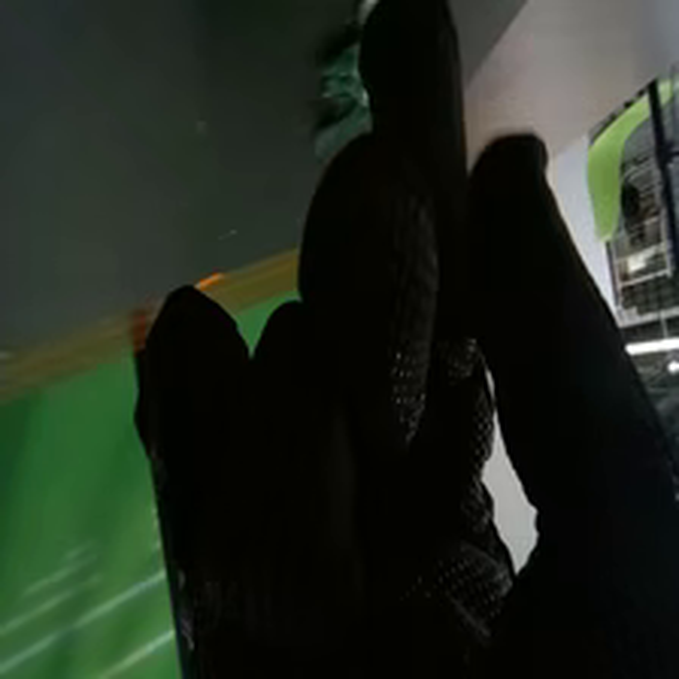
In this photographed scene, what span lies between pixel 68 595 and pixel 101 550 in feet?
0.36

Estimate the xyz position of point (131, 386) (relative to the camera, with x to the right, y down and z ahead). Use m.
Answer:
(-0.734, 0.097, 1.183)

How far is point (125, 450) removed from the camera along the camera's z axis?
3.843 feet

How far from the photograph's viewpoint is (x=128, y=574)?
1159 mm

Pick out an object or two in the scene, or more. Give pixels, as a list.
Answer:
- green flower [341,104]

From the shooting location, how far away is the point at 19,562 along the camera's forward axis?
41.39 inches

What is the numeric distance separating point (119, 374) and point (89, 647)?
0.50m

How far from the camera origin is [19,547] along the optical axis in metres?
1.05

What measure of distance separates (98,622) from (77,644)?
0.06m

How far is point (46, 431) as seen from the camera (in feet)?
3.58

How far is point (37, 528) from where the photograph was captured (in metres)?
1.07

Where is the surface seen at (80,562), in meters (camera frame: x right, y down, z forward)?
(-0.858, 0.414, 1.109)

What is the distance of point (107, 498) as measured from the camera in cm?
114.6

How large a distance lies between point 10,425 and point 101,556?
352 millimetres

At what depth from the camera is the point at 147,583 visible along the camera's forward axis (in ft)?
3.86
